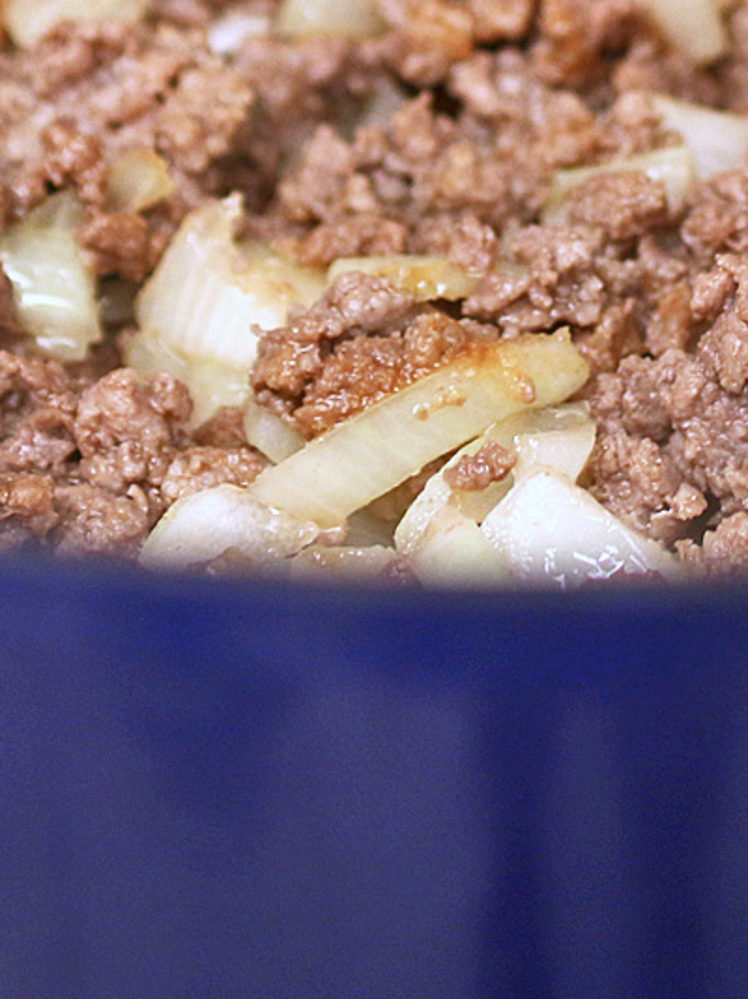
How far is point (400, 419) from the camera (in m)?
0.527
